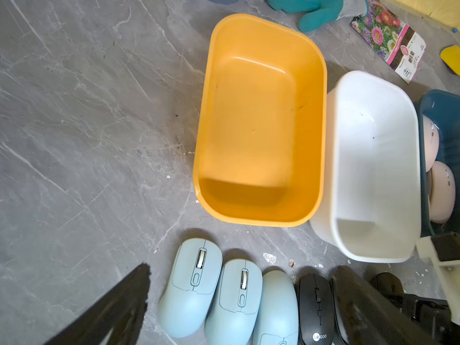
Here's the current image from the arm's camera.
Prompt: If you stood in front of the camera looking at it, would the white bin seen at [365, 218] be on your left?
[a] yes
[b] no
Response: [a]

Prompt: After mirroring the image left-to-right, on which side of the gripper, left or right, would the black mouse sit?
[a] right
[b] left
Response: [b]

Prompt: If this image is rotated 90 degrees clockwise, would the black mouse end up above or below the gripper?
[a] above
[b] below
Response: [b]

